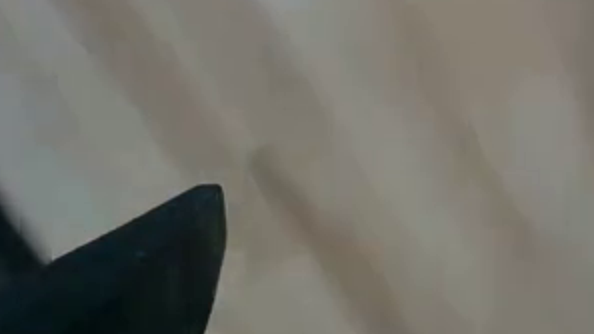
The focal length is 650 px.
> How much distance separates the camera from point (495,187)? In mm, please.
272
> How long would a straight line from point (267,115) to point (285,5) be? In mm, please.
46
> Give me the range from the camera to point (191,333). In mm, please.
99
> Please report the distance between the lens and point (267,115). In mm, please.
278
> how far is it point (191,333) to point (553,187)
In mm, please.
210
> Estimate the distance that separates point (495,187) and point (301,309). In mm, please.
101
> How far away does point (301,309) sit from the point where this was shot? In mm, please.
299
> Along the viewing direction, how far away is point (89,79)? In mm, please.
284
